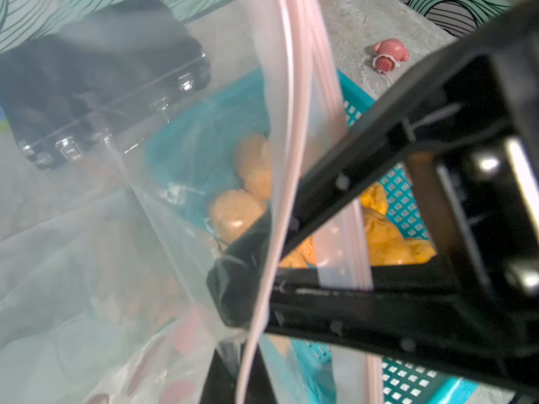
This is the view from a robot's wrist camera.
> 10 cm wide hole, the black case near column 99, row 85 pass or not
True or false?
False
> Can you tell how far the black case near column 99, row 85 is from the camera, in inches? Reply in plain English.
In this image, the depth of the black case near column 99, row 85 is roughly 17.8 in.
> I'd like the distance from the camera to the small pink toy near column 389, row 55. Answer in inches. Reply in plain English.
From the viewpoint of this photo, the small pink toy near column 389, row 55 is 20.5 in away.
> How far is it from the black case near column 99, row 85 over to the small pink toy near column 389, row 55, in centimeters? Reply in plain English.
The small pink toy near column 389, row 55 lies at a distance from the black case near column 99, row 85 of about 48.7 cm.
